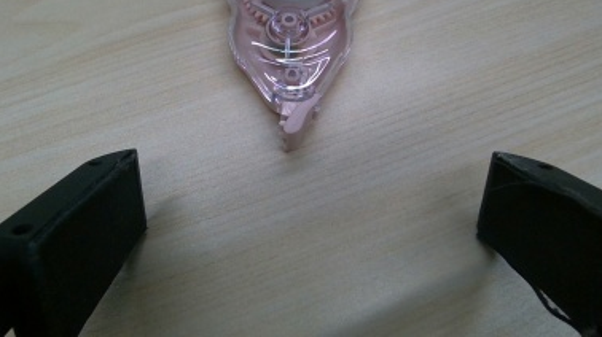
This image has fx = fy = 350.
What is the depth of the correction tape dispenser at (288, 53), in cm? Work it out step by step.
Actual size ≈ 3.8 cm
Opposite edges: (233, 53), (347, 53)
Size in pixels = 347 - 233 = 114 px
Distance from the camera = focal length × actual size / size in pixels = 350 × 3.8 / 114 = 11.7 cm
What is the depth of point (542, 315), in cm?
8.8
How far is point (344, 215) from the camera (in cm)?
10.0
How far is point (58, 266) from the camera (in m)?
0.058
